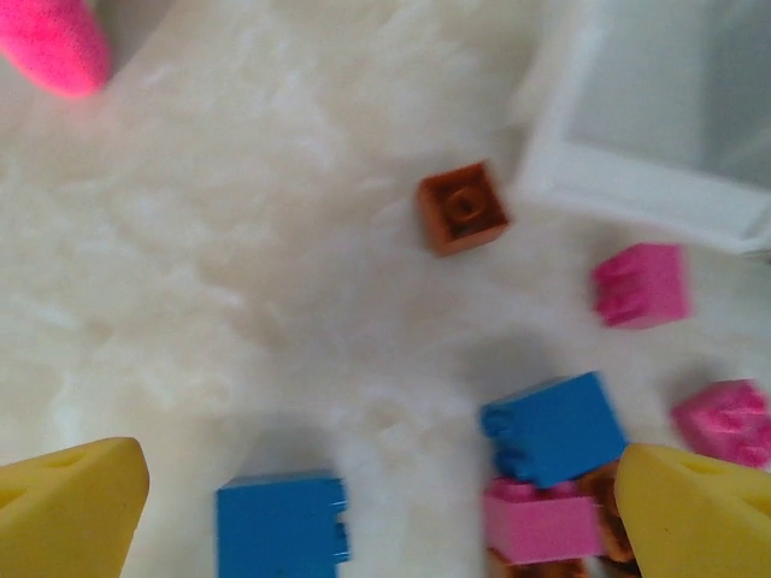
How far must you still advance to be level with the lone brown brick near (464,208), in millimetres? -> Something like 132 millimetres.
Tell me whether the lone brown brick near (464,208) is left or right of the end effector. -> Right, that's it.
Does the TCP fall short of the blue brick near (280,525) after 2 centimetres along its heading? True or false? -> True.
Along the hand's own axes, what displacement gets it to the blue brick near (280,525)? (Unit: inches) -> Shift 1.3 inches to the left, 2.5 inches down and 1.4 inches forward.
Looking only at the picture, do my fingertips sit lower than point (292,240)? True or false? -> True.
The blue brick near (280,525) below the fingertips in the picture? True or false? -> True.
